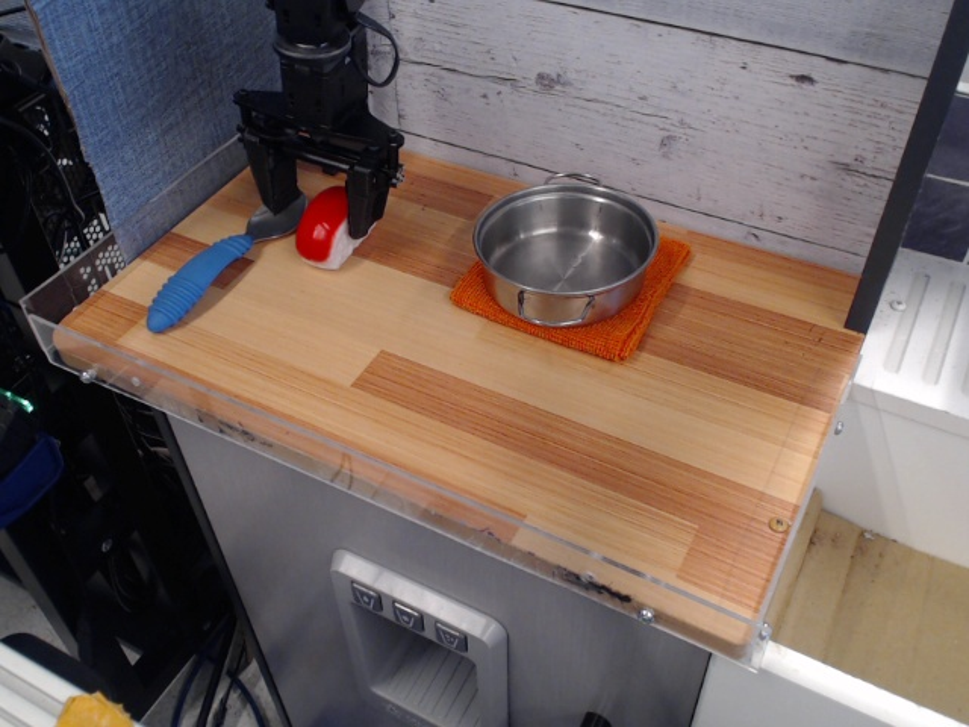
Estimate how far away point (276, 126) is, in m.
0.523
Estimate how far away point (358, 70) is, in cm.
49.8
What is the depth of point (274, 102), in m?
0.509
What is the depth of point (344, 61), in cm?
48.0
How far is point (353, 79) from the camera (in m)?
0.496
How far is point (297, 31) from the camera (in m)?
0.456
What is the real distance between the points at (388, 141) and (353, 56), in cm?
4.9
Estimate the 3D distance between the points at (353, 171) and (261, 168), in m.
0.062
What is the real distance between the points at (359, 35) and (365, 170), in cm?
7.0
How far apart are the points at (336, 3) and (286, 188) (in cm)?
12.7
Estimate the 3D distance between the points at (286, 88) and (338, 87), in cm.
2.7
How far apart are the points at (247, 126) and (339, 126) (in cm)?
6.3
